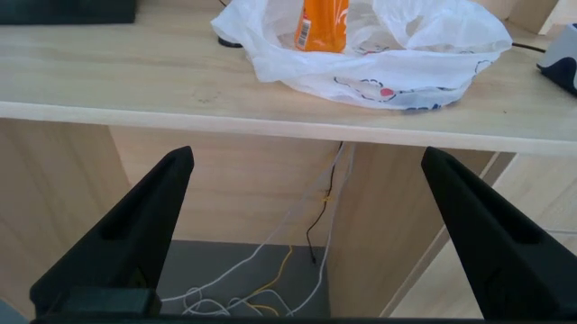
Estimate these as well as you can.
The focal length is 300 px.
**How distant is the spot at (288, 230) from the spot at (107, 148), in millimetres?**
671 mm

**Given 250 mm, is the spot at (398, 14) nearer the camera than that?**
No

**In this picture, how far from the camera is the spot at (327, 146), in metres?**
0.88 m

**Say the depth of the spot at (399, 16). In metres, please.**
0.38 m

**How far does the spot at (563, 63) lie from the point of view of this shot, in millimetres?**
391 mm

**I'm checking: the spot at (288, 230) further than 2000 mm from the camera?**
No

